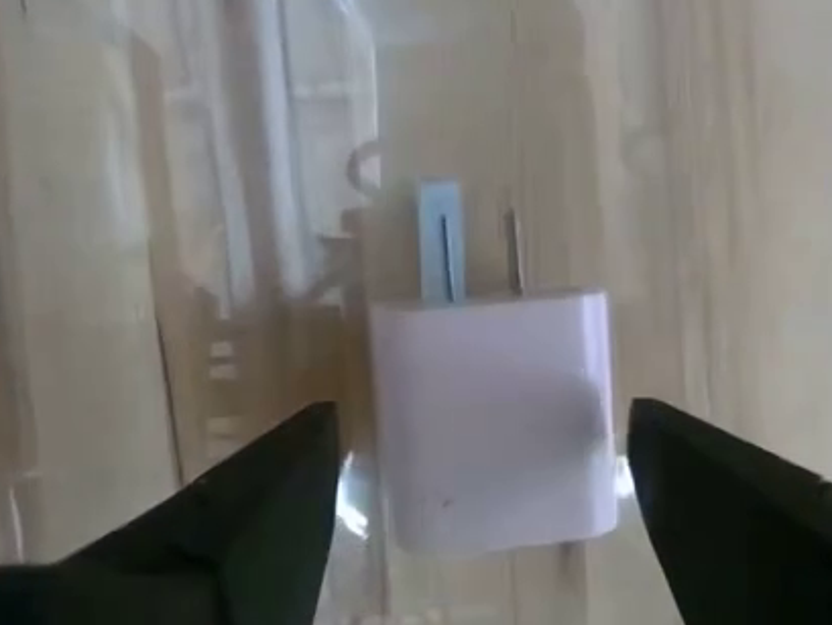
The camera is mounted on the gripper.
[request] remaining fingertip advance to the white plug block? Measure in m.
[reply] Still 0.007 m.
